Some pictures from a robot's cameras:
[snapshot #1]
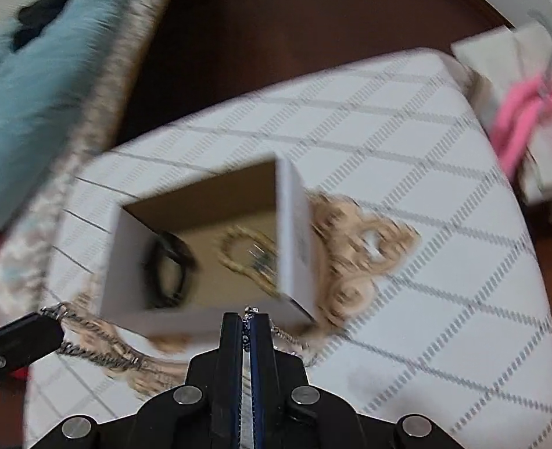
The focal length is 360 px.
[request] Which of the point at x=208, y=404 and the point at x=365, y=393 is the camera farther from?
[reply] The point at x=365, y=393
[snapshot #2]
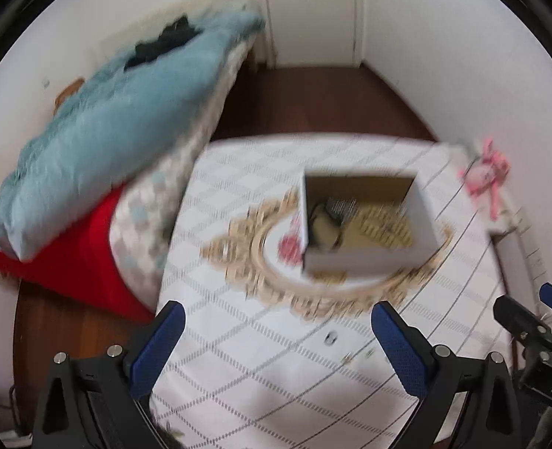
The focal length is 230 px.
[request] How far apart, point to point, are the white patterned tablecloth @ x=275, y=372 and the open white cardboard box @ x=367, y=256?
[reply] About 0.18m
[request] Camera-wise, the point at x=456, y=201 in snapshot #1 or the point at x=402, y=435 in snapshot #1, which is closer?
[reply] The point at x=402, y=435 in snapshot #1
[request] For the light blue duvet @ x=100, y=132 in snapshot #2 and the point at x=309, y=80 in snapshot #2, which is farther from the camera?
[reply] The point at x=309, y=80 in snapshot #2
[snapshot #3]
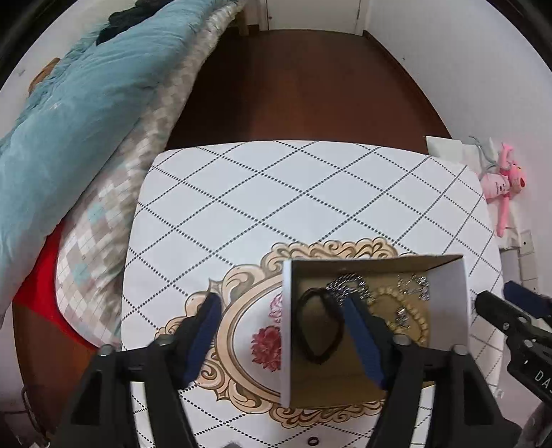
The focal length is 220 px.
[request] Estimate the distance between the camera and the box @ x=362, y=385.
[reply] About 0.15m
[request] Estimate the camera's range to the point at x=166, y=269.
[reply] About 0.23m
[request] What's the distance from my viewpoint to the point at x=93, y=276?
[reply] About 0.22m
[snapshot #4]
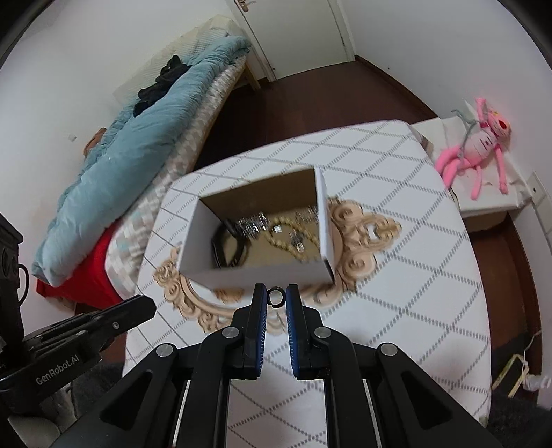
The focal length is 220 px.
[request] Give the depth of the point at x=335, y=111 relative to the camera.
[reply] About 1.18m
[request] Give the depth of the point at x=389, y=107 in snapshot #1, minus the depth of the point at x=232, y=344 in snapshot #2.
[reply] 0.10m
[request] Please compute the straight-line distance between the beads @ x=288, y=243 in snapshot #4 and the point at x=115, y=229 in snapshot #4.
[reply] About 0.46m
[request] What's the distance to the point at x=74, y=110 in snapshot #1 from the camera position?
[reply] About 0.60m
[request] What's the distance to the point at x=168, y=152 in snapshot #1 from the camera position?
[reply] About 0.45m
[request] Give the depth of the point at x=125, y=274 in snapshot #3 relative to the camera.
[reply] About 0.23m
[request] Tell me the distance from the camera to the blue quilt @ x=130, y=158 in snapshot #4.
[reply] About 0.46m
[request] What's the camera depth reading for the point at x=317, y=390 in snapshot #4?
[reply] About 0.17m
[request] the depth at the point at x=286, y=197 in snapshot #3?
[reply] About 0.26m
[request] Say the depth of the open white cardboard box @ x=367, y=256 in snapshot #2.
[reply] About 0.24m
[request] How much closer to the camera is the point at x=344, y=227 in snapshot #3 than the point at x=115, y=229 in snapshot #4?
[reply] 0.20m
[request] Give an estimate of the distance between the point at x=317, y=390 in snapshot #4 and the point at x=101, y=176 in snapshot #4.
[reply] About 0.63m
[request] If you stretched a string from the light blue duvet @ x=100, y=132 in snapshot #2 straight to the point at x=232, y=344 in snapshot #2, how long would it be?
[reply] About 0.43m
